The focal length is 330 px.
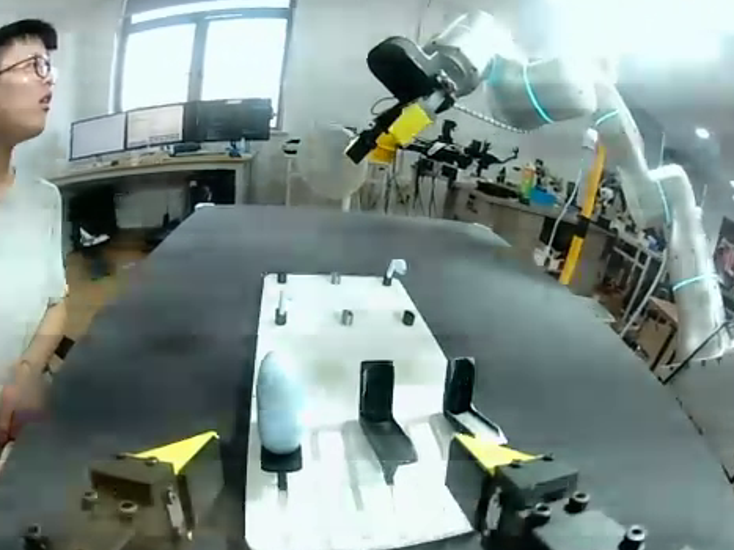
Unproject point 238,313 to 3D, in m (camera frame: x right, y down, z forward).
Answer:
(-0.126, 0.036, 0.305)

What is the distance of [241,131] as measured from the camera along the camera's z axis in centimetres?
210.7

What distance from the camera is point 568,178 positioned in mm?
2923

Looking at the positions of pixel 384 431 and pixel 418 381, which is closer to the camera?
pixel 384 431

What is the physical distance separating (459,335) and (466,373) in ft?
0.38

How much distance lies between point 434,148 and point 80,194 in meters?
2.71

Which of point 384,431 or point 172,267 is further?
point 172,267

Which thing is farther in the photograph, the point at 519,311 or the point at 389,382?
the point at 519,311

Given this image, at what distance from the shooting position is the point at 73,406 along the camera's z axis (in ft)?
0.52

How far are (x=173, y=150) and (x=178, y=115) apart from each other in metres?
0.27

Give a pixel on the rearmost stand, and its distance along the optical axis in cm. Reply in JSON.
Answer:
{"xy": [274, 459], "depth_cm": 13.8}

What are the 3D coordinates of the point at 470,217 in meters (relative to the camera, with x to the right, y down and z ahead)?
(0.559, -0.316, 1.708)

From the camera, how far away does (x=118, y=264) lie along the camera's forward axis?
1792 millimetres

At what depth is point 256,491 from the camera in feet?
0.46

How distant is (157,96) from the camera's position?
7.112 feet

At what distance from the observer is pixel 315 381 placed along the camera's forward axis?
226 millimetres

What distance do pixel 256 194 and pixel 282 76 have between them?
105.0cm

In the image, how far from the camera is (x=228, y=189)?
1973mm
